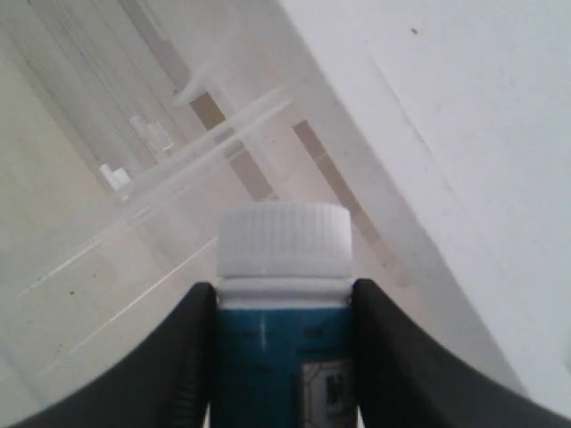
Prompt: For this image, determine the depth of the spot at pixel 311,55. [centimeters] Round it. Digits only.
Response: 12

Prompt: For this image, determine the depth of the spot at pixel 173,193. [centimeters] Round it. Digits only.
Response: 26

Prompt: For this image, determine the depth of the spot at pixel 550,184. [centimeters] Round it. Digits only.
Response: 17

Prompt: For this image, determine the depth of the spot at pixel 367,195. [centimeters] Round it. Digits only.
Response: 13

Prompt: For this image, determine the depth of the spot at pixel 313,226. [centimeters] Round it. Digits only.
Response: 11

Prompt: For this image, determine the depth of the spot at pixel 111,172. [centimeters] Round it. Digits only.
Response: 29

